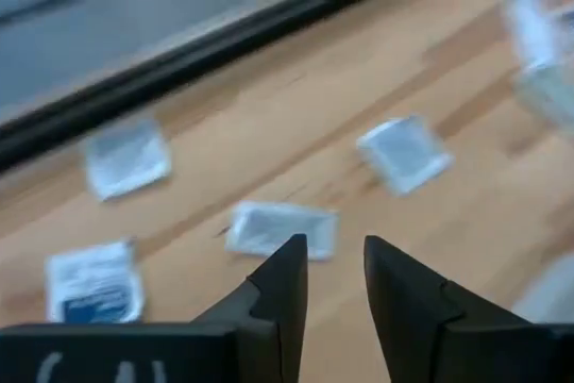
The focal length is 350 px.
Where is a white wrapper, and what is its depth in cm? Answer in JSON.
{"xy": [268, 222], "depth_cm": 21.9}
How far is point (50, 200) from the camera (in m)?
0.210
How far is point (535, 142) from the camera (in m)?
0.262
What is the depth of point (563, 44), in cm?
30.1
